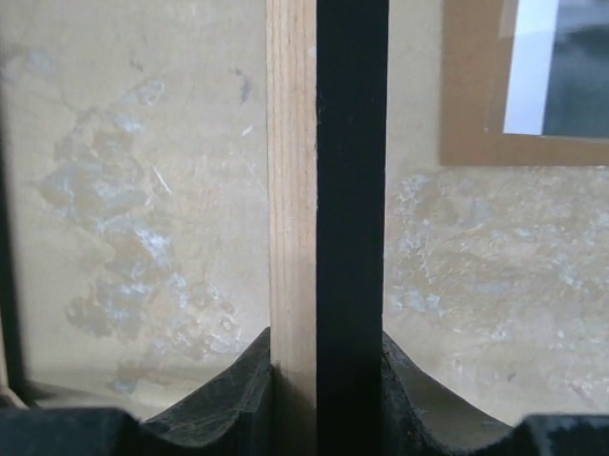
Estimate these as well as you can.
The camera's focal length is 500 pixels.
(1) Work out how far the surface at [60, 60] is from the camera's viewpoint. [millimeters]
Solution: Roughly 319 millimetres from the viewpoint.
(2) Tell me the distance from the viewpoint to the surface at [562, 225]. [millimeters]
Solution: It's about 235 millimetres away.
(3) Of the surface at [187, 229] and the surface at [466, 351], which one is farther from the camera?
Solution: My answer is the surface at [187, 229].
